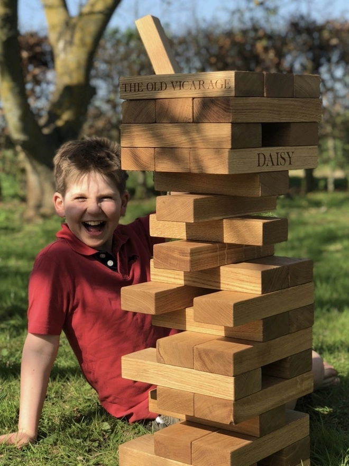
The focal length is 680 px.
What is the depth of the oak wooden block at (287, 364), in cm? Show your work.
Endpoints: (262, 374), (311, 356)
Physical span ~ 19.4 cm
Apparent span = sqrt((311 - 262)**2 + (374 - 356)**2) = 52 px
Distance = focal length * physical span / apparent span = 680 * 19.4 / 52 = 253.7 cm
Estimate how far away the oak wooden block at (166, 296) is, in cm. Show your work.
Endpoints: (121, 292), (212, 292)
Physical span ~ 32.1 cm
Apparent span = 212 - 121 = 91 px
Distance = focal length * physical span / apparent span = 680 * 32.1 / 91 = 239.9 cm
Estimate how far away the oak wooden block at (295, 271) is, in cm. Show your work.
Endpoints: (250, 262), (313, 268)
Physical span ~ 22.9 cm
Apparent span = sqrt((313 - 250)**2 + (268 - 262)**2) = 63 px
Distance = focal length * physical span / apparent span = 680 * 22.9 / 63 = 247.2 cm
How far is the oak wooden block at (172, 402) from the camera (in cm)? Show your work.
Endpoints: (156, 399), (193, 406)
Physical span ~ 13.2 cm
Apparent span = sqrt((193 - 156)**2 + (406 - 399)**2) = 38 px
Distance = focal length * physical span / apparent span = 680 * 13.2 / 38 = 236.2 cm
